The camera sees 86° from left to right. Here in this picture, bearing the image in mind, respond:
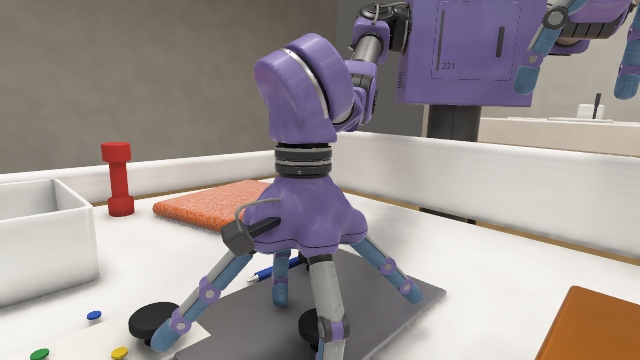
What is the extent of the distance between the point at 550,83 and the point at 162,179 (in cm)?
468.2

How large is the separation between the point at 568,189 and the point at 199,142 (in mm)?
5737

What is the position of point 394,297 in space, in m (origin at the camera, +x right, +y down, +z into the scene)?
(0.109, 0.172, 0.506)

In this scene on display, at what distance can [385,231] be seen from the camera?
2.614ft

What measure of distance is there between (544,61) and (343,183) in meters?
4.278

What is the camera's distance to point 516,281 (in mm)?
583

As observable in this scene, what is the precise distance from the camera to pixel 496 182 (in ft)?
2.739

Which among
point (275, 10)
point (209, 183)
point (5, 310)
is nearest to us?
point (5, 310)

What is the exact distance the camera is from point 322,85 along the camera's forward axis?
0.315 metres

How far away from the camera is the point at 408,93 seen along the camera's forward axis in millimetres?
952

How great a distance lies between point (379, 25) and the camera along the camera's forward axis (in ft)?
2.939

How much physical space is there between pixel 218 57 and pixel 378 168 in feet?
18.049

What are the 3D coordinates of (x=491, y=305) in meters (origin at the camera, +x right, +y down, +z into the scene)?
(0.252, 0.184, 0.508)

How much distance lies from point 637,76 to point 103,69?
5.542m

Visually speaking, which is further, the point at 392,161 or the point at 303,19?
the point at 303,19

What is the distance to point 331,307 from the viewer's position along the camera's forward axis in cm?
29.4

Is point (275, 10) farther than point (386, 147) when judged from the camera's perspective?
Yes

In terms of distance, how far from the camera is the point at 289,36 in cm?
682.3

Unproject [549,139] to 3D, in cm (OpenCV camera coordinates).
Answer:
(179.2, -31.6, 270.2)

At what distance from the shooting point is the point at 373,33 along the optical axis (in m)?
0.899

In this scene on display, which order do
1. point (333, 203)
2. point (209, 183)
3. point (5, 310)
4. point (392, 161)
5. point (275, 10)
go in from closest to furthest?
point (333, 203), point (5, 310), point (392, 161), point (209, 183), point (275, 10)

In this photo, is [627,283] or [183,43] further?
[183,43]

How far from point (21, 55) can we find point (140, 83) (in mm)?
1317
